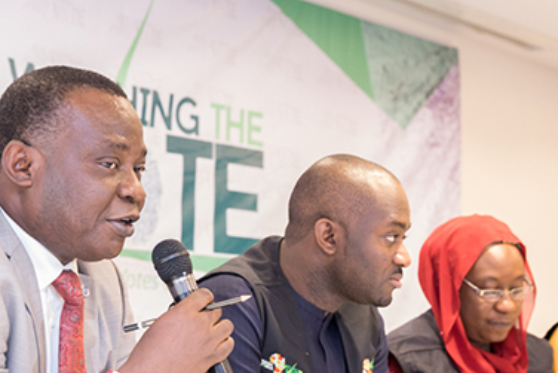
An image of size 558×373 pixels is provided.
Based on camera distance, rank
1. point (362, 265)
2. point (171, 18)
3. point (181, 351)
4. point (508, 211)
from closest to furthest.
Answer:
1. point (181, 351)
2. point (362, 265)
3. point (171, 18)
4. point (508, 211)

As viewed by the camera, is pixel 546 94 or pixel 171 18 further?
pixel 546 94

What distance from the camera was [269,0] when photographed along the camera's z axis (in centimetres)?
433

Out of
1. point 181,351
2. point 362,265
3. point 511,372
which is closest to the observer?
point 181,351

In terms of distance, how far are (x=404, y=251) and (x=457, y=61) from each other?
2947 mm

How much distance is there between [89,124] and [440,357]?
4.56 ft

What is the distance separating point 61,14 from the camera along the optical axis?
3.65m

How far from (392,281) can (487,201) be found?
123 inches

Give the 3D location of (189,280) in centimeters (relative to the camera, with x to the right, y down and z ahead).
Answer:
(-14, 15, 172)

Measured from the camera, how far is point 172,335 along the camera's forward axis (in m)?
1.58

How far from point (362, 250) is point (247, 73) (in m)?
2.01

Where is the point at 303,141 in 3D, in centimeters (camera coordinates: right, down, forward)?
(11, -19, 446)

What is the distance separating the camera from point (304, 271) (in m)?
2.36

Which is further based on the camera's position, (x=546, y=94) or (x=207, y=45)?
(x=546, y=94)

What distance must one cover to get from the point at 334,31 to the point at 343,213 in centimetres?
234

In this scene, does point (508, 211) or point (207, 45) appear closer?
point (207, 45)

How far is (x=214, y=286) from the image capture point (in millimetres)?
2307

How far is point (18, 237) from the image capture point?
1683 millimetres

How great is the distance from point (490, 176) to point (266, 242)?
316cm

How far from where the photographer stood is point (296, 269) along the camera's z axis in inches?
93.2

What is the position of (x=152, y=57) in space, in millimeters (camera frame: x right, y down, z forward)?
(-459, -470, 3909)

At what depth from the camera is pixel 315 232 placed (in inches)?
93.5

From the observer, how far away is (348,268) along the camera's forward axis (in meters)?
2.32
